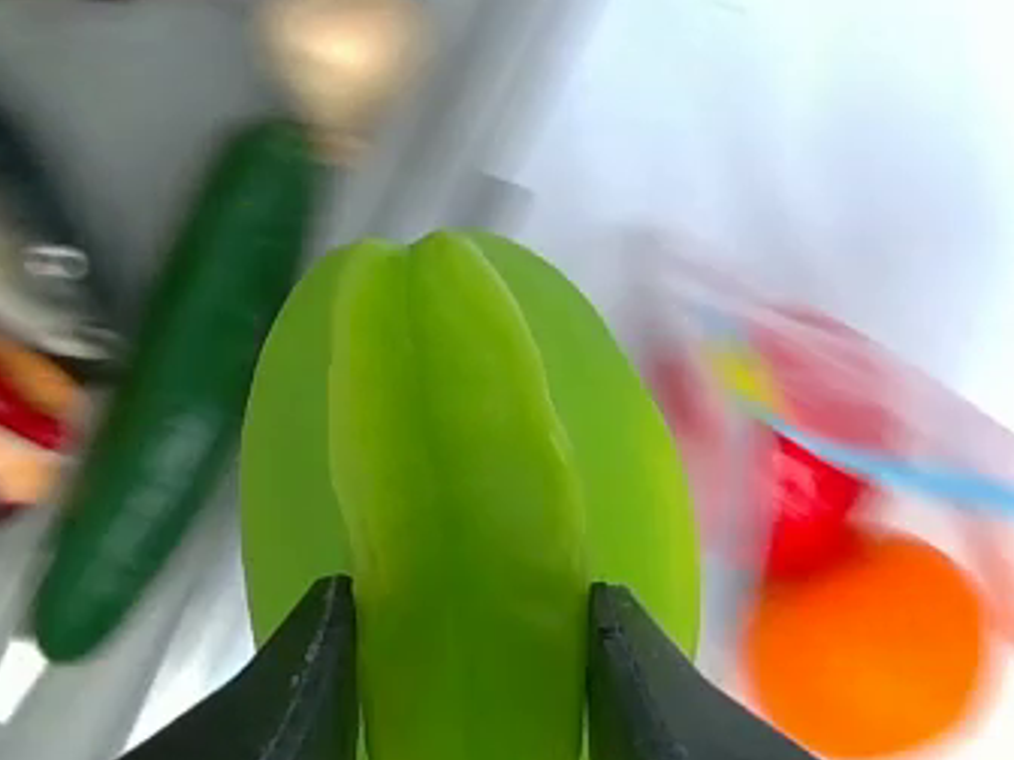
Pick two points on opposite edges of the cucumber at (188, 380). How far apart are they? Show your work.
Physical size ~ 16.9 cm
Edges: (75, 660), (294, 120)
Size in pixels = sqrt((294 - 75)**2 + (660 - 120)**2) = 583 px
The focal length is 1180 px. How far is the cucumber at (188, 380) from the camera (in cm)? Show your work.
Depth = focal length * physical size / size in pixels = 1180 * 16.9 / 583 = 34.2 cm
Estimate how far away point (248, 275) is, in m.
0.328
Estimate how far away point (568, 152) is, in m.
0.387
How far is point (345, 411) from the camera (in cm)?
14.1
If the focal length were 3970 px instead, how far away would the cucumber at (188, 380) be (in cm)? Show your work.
Depth = focal length * physical size / size in pixels = 3970 * 16.9 / 583 = 115.1 cm
